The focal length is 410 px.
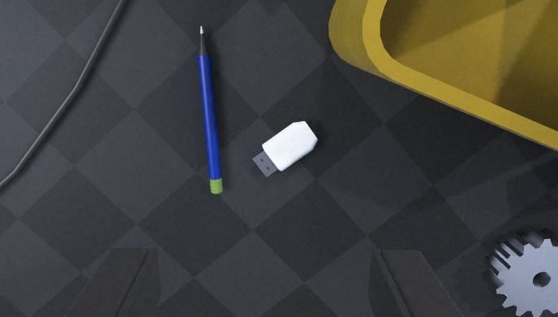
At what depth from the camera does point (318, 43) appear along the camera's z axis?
8.79 inches

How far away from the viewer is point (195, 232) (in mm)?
253

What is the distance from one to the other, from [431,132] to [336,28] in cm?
8.8

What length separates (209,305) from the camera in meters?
0.270

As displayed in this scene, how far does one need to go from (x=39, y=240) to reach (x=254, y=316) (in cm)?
14.5

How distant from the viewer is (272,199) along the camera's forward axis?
0.818ft

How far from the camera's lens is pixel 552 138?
0.562 feet

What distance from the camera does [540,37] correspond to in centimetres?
22.7

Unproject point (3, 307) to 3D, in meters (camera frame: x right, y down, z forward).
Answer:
(-0.180, 0.097, 0.261)

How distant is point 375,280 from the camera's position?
0.116 meters

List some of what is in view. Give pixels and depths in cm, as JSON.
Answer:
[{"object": "gear", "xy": [529, 261], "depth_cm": 25.3}, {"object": "pen", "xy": [209, 115], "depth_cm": 22.4}, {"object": "plug", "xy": [285, 148], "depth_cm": 23.1}]

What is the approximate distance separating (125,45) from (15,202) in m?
0.118

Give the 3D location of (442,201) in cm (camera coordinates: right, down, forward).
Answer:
(10.0, 2.6, 25.7)

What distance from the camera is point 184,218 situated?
250 millimetres
